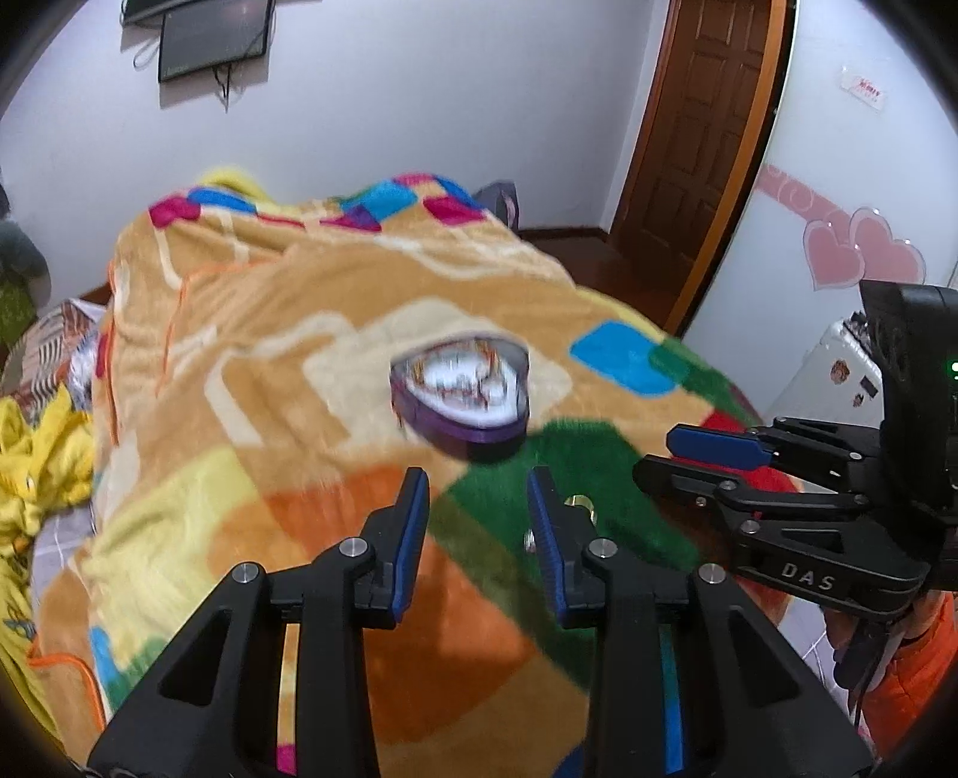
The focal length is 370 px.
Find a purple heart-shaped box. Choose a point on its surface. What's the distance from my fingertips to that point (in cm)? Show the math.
Where the fingertips would meet: pixel (479, 481), depth ≈ 13.1 cm
Purple heart-shaped box: pixel (460, 390), depth ≈ 24.9 cm
Ahead = object depth - fingertip depth = 24.9 - 13.1 = 11.8 cm
Right of the fingertips ≈ -1.3 cm
Down from the fingertips ≈ -3.2 cm
Total distance = √(ahead² + right² + down²) = √(11.8² + (-1.3)² + (-3.2)²) = 12.3 cm
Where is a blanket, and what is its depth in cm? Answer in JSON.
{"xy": [267, 474], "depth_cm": 17.3}
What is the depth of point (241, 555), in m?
0.129
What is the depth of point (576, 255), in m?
1.904
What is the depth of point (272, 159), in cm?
100.1
